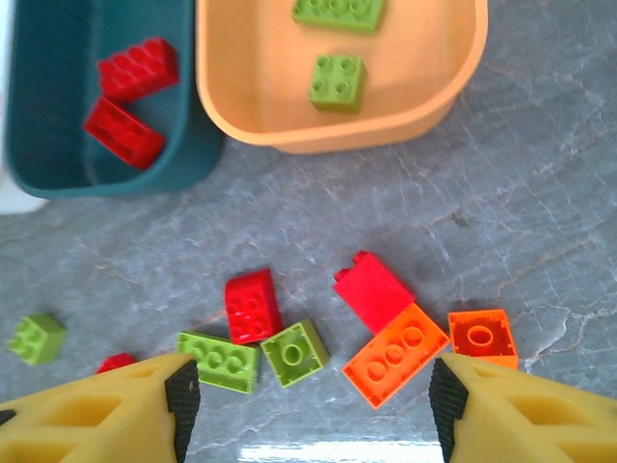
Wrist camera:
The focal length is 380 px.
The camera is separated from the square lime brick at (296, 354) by 24.8 cm.
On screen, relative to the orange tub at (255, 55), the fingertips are lower.
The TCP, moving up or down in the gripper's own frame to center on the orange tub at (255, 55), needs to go 6.6 cm up.
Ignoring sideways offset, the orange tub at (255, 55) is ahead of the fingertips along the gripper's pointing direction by 24.3 cm.
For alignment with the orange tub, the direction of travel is left.
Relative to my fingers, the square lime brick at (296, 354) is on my left.
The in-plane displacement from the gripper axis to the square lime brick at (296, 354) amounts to 1.1 cm to the left and 11.1 cm down.
